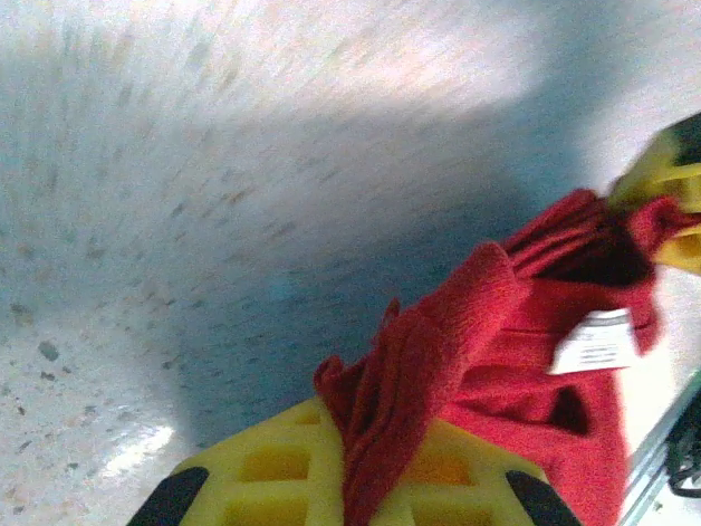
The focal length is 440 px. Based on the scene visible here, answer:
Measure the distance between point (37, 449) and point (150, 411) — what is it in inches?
1.06

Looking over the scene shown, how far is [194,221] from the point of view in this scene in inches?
4.77

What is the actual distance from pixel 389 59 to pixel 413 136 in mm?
28

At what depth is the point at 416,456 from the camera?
69 mm

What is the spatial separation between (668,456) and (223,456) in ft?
1.625

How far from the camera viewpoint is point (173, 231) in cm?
11.8

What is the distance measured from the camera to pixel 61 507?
0.377ft

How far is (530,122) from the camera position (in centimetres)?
19.7

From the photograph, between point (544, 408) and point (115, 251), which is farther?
point (544, 408)

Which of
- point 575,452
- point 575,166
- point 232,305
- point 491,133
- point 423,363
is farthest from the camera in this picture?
point 575,166

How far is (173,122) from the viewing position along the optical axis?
0.113 m

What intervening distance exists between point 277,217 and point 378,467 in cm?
8.9

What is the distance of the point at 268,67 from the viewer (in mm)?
124

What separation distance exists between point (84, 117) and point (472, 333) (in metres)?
0.100

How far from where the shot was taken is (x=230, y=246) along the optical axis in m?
0.128

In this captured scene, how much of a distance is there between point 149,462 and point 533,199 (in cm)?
19.2

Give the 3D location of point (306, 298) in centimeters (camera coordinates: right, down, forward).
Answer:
(-1.5, 1.2, 14.7)

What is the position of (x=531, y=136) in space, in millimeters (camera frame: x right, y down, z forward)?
(84, -58, 200)

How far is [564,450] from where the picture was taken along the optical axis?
6.19 inches

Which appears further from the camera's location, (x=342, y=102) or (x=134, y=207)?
(x=342, y=102)

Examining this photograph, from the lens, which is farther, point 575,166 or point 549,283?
point 575,166

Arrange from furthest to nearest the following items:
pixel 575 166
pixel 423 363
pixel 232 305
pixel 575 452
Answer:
pixel 575 166 → pixel 575 452 → pixel 232 305 → pixel 423 363

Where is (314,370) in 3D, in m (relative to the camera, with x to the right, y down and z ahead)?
(-0.013, 0.038, 0.154)
